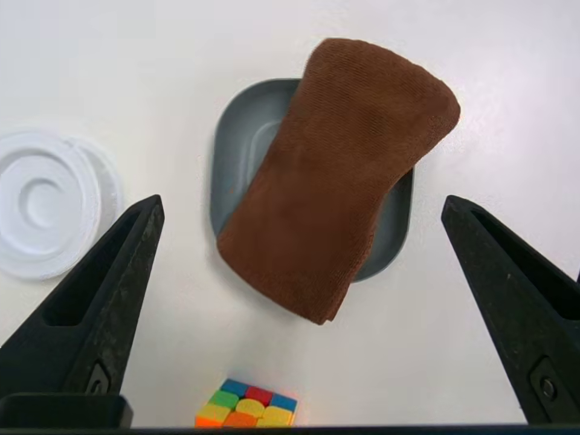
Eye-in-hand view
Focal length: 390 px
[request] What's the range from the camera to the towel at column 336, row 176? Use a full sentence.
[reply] Relative to the camera, the towel at column 336, row 176 sits at a depth of 23.2 cm.
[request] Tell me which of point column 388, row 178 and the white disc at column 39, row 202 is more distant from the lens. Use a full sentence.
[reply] Of point column 388, row 178 and the white disc at column 39, row 202, the more distant from the viewpoint is the white disc at column 39, row 202.
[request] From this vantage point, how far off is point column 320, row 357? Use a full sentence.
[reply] The range from the camera to point column 320, row 357 is 28.5 cm.
